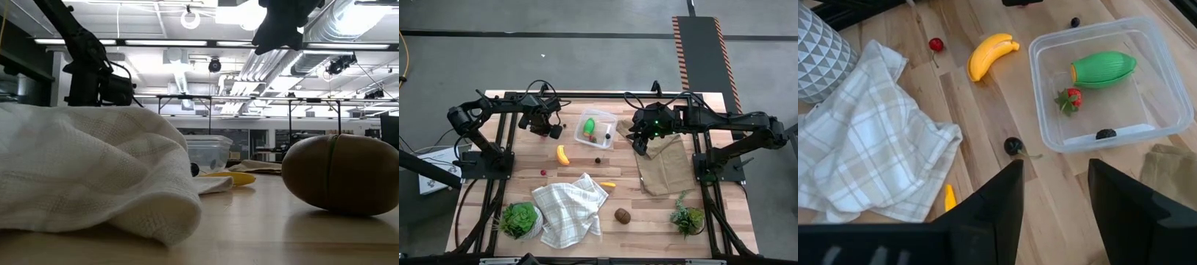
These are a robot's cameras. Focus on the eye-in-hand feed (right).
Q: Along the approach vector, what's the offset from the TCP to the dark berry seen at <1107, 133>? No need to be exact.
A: 212 millimetres
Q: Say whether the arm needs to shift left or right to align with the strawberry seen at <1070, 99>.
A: right
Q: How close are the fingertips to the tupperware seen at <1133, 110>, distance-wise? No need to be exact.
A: 283 millimetres
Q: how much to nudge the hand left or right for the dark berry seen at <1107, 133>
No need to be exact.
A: right by 82 millimetres
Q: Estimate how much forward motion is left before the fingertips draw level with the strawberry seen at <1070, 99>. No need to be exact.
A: 239 millimetres
